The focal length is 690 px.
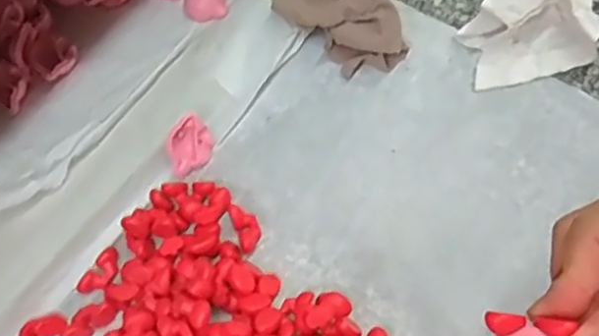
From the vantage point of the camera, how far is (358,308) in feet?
1.301

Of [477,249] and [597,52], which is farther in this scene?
[597,52]

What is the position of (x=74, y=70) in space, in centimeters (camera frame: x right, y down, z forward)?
(-15.0, -6.6, 47.5)

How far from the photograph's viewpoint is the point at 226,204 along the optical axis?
0.428 m

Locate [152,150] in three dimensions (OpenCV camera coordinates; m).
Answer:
(-0.093, -0.011, 0.452)

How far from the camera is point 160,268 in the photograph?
0.410 meters

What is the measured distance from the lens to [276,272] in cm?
41.6

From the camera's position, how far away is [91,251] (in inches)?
17.16

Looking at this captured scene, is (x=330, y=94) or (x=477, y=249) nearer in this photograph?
(x=477, y=249)

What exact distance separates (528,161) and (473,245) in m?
0.066

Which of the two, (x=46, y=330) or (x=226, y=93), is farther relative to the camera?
(x=226, y=93)

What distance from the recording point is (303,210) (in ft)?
1.394

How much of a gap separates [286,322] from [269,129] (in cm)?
13.1

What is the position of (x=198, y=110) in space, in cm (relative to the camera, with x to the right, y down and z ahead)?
(-6.6, -3.8, 46.4)

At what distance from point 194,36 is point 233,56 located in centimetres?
3.0

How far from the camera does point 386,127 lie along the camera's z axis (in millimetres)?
438

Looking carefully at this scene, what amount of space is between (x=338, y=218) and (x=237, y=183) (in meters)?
0.070

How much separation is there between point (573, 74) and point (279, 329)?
0.804 feet

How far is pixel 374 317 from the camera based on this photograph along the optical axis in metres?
0.394

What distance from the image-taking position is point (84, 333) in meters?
0.410

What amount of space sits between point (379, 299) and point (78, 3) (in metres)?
0.292
